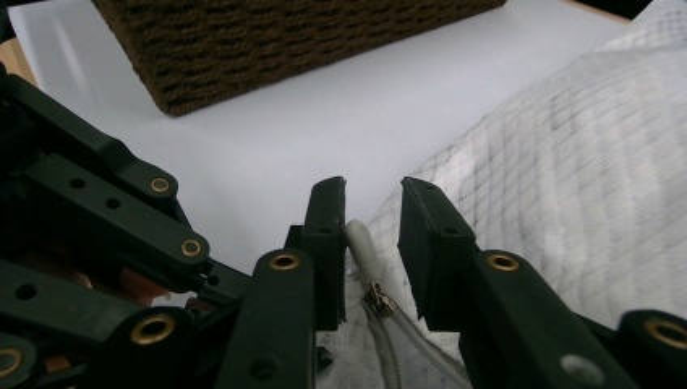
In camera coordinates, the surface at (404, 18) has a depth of 309 millimetres.
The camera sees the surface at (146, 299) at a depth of 111 millimetres.
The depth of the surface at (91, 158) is 97 millimetres.
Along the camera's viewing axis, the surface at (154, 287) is 106 millimetres out.
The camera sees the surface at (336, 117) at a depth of 252 millimetres.
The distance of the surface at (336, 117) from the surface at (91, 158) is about 174 millimetres.
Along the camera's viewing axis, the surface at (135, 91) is 265 millimetres out.
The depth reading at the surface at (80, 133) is 96 millimetres.
